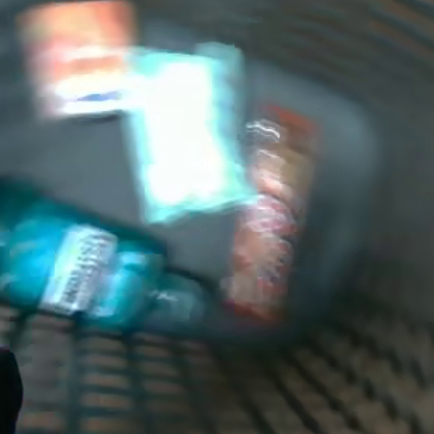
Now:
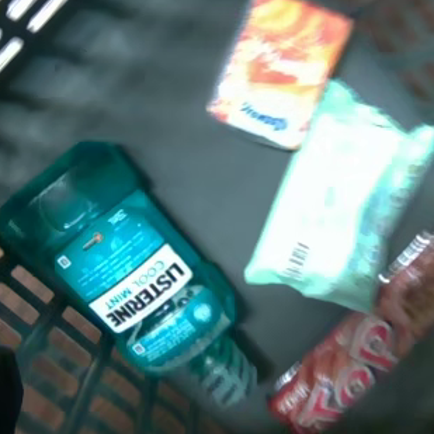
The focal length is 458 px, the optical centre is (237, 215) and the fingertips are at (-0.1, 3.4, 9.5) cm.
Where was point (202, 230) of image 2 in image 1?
[93, 204]
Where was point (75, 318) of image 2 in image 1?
[39, 320]
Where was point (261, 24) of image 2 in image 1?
[47, 34]
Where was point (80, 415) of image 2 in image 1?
[78, 387]
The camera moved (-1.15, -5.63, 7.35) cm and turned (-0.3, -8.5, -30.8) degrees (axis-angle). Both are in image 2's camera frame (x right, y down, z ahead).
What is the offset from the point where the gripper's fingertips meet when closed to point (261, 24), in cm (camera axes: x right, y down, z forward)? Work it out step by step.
Match in image 1: (47, 34)
Lens distortion: small, but the shift is too small to rely on once the turn is undone
Estimated depth ≈ 24.8 cm
Right of the camera = (x - centre x) * depth / focal length = (261 - 237) * 24.8 / 458 = 1.3 cm
Down from the camera = (y - centre y) * depth / focal length = (24 - 215) * 24.8 / 458 = -10.3 cm
From the fingertips = (right, down, depth) - fingertips = (1.3, -10.3, 24.8) - (-0.1, 3.4, 9.5) = (1.4, -13.7, 15.3) cm
If I closed now, would that point be between the fingertips? no
